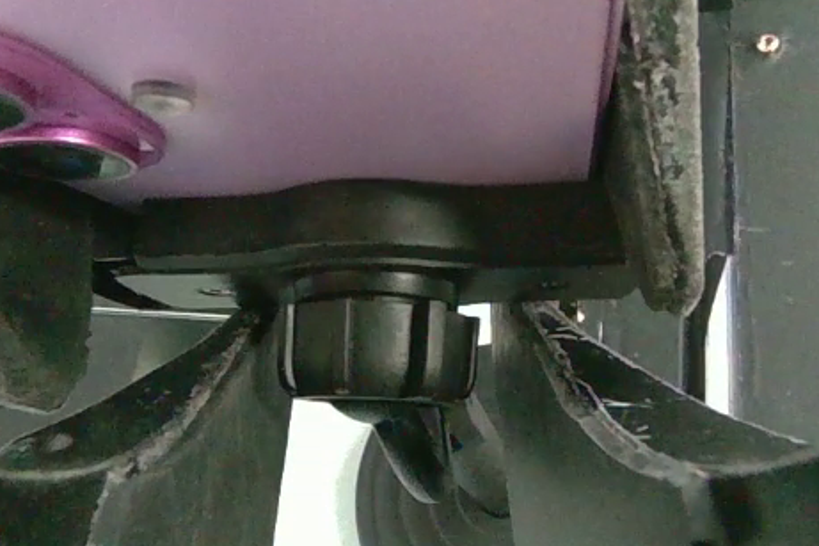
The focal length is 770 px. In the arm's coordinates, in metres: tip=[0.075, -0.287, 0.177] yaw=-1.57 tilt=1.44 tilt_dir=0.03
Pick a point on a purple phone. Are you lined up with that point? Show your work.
Purple phone: at (269, 15)
Going straight down, the gripper lands at: (485, 462)
Error right in the image ≈ 0.013 m (measured parallel to the ground, though from here the point appears left of the landing spot)
Error up in the image ≈ -0.019 m (measured parallel to the ground, though from here the point appears above the landing spot)
Image right, in the arm's axes = (cos(yaw), sin(yaw)) = (cos(-1.57), sin(-1.57)) = (0.001, -1.000)
Image up, in the arm's axes = (-sin(yaw), cos(yaw)) = (1.000, 0.001)
Move = error right × image right + error up × image up = 0.013 × (0.001, -1.000) + (-0.019) × (1.000, 0.001) = (-0.019, -0.013) m
New position = tip + move = (0.075, -0.287) + (-0.019, -0.013) = (0.056, -0.300) m
Distance to move = √((-0.019)² + (-0.013)²) = 0.023 m
Lined up (within 0.02 m)? 0.023 ≥ 0.02, so no
